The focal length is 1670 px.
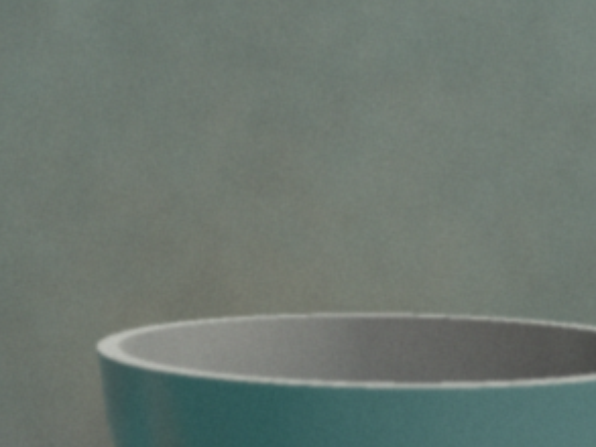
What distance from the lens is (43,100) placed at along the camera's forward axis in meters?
0.40

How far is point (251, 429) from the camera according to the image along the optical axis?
0.21 meters

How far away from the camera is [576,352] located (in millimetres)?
269

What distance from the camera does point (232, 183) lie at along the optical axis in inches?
15.41

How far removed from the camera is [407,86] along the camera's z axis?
0.38 meters
